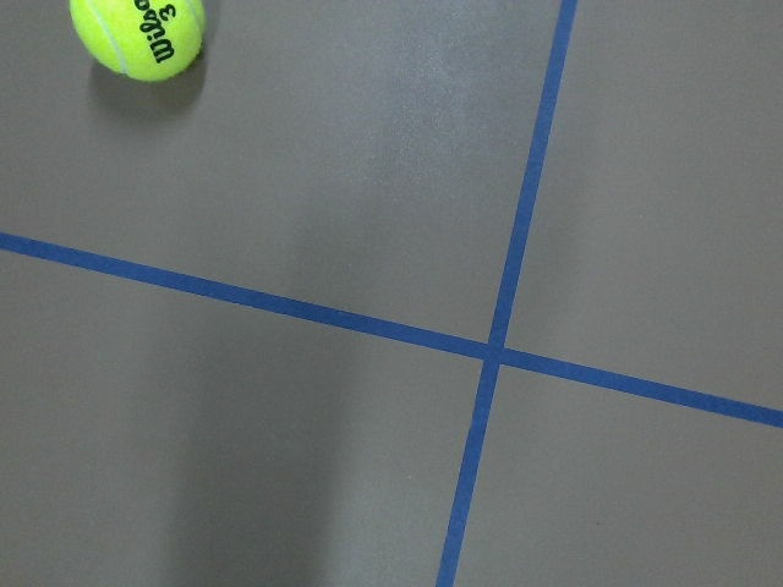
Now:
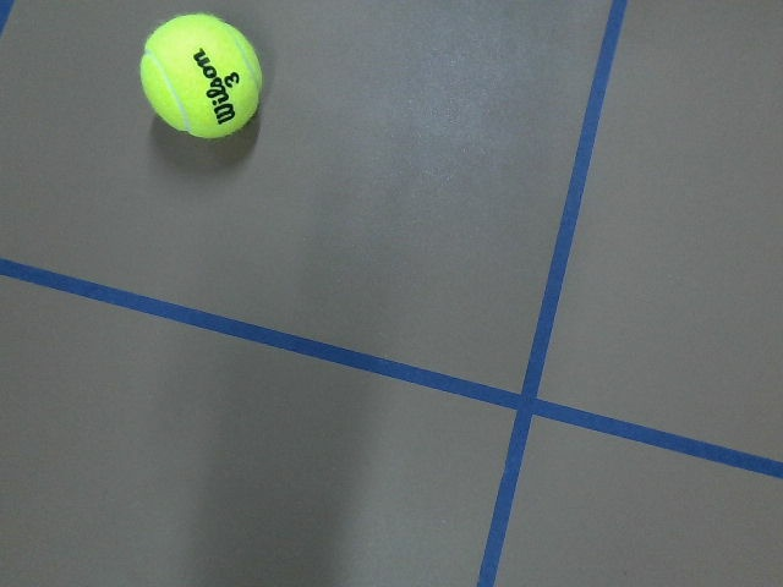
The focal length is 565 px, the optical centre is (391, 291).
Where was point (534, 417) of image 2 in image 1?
[501, 367]
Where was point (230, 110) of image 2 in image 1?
[168, 47]
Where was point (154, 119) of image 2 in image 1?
[94, 64]
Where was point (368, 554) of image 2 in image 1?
[333, 512]
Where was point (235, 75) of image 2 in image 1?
[171, 7]
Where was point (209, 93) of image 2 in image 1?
[143, 27]
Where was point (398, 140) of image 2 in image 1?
[354, 80]
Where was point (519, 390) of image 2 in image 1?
[486, 340]
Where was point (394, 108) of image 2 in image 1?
[349, 46]
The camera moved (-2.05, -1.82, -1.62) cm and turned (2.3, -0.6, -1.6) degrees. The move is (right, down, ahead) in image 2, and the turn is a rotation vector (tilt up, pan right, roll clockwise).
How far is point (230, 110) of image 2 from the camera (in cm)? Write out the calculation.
Match in image 1: (168, 47)
Lens distortion: small
With the camera's turn undone = (168, 47) rotated by (-2.3, 0.6, 1.6) degrees = (185, 68)
Parallax in x = 185 - 230 = -45 px
Pixels from centre = 185 - 391 = -206 px
Depth = (focal length * move right - pixels from centre * move ahead) / parallax = (565 * (-2.05) - (-206) * (-1.62)) / (-45) = (-1158.25 - 333.72) / (-45) = -1491.97 / (-45) = 33.2 cm
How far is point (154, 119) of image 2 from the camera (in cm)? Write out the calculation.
Match in image 1: (94, 64)
Lens distortion: small
With the camera's turn undone = (94, 64) rotated by (-2.3, 0.6, 1.6) degrees = (112, 83)
Parallax in x = 112 - 154 = -42 px
Pixels from centre = 112 - 391 = -279 px
Depth = (focal length * move right - pixels from centre * move ahead) / parallax = (565 * (-2.05) - (-279) * (-1.62)) / (-42) = (-1158.25 - 451.98) / (-42) = -1610.23 / (-42) = 38.3 cm
